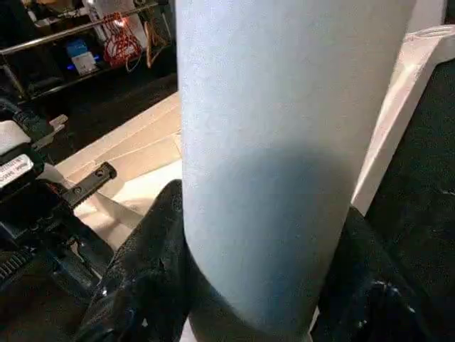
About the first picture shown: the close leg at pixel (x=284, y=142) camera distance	4.8 centimetres.
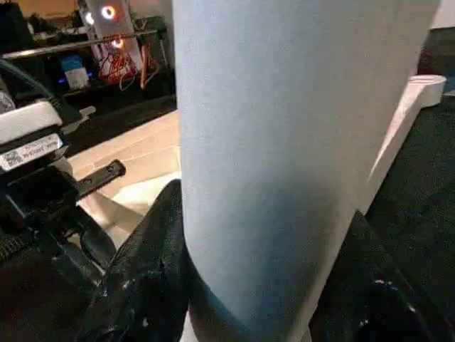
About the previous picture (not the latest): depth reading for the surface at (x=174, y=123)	43.3 centimetres.
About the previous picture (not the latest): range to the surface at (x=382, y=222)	21.1 centimetres.
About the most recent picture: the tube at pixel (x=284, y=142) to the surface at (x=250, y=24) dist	1.9 centimetres.
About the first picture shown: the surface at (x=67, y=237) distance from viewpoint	21.5 centimetres.
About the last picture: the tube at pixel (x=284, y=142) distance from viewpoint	4.7 centimetres.
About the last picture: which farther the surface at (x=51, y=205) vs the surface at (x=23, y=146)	The surface at (x=51, y=205).
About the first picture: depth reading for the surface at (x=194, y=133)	5.5 centimetres.
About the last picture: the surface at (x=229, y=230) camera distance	5.9 centimetres.
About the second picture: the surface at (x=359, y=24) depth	3.9 centimetres.
